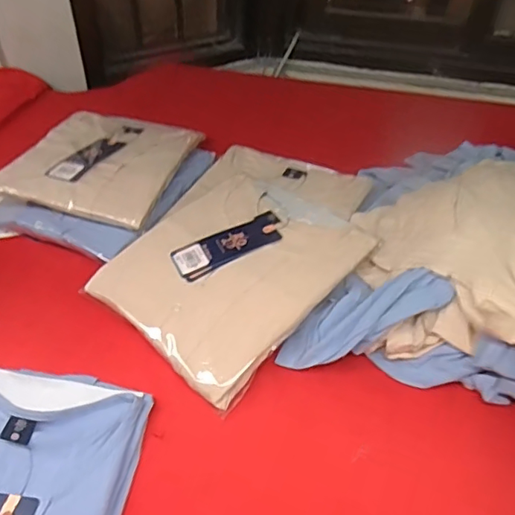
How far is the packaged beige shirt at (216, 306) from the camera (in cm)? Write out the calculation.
Edges: (362, 231), (210, 404)
Actual size ≈ 25.8 cm
Size in the image = √((362 - 210)² + (404 - 231)²) = 230 px
Focal length ≈ 530 px
Distance = focal length × actual size / size in the image = 530 × 25.8 / 230 = 59.5 cm
